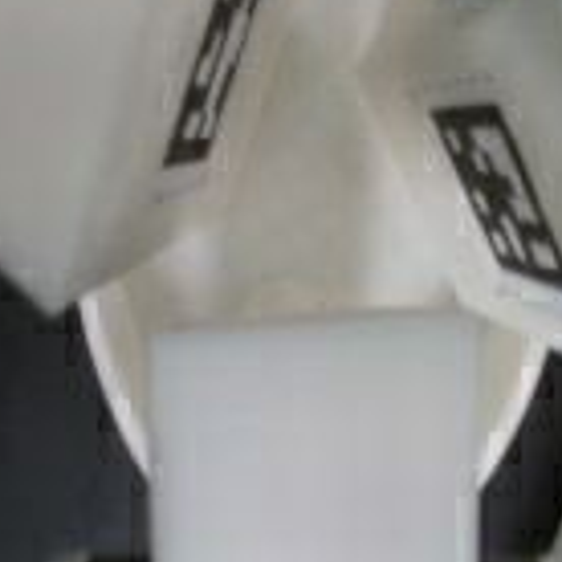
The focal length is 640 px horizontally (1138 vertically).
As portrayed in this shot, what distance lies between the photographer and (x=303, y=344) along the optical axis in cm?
7.0

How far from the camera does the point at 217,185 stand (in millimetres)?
116

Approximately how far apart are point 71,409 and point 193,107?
3.82 inches

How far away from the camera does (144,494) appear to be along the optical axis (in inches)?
6.78

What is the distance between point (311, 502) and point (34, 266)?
0.108 feet

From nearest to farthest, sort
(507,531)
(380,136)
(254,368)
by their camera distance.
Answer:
(254,368) < (380,136) < (507,531)

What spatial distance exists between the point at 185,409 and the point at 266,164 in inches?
3.28

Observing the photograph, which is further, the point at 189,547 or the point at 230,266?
the point at 230,266

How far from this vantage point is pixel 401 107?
0.11 meters

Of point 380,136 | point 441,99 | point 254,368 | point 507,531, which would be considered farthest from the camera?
point 507,531

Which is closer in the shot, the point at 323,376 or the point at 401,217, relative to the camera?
the point at 323,376

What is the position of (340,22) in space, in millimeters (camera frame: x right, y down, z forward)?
(13, -33, 145)

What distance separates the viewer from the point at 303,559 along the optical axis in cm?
7.2

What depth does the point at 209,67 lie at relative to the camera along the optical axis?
0.09 meters

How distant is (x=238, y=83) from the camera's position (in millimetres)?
105

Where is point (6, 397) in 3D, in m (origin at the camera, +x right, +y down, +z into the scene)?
(-0.072, 0.017, 0.168)

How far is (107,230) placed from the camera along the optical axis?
0.07 metres

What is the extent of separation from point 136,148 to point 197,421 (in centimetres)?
1.9

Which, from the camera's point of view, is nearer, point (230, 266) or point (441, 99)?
point (441, 99)

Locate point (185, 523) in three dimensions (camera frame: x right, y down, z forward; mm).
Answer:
(-11, 15, 72)

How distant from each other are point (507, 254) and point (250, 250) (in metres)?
0.07

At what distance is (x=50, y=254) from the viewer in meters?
0.07

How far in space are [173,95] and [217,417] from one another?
0.02 meters
